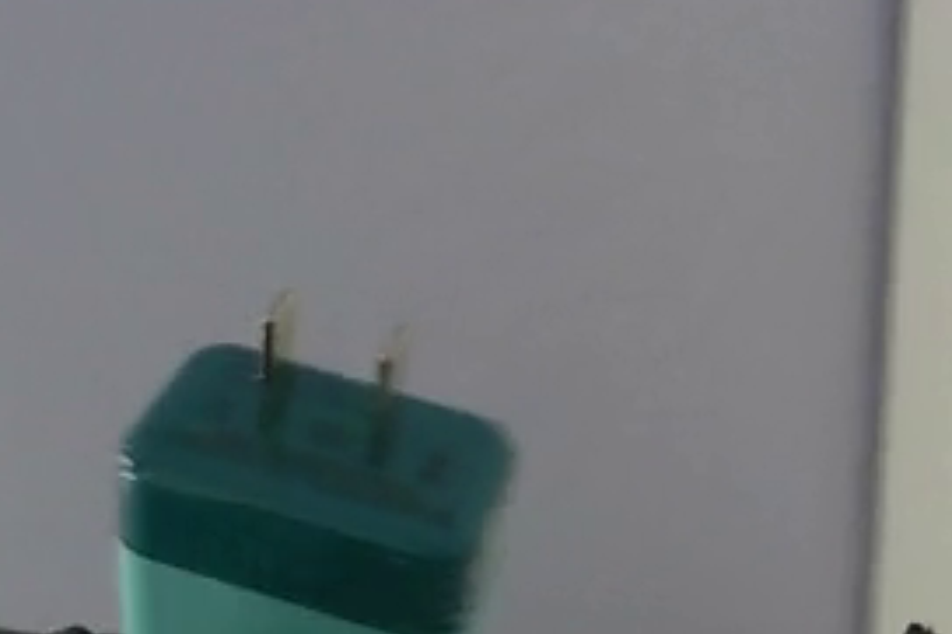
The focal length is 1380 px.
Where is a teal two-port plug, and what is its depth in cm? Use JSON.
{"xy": [313, 509], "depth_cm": 14.7}
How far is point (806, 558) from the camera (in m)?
0.711
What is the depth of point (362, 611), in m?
0.154
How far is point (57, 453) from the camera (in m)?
0.609
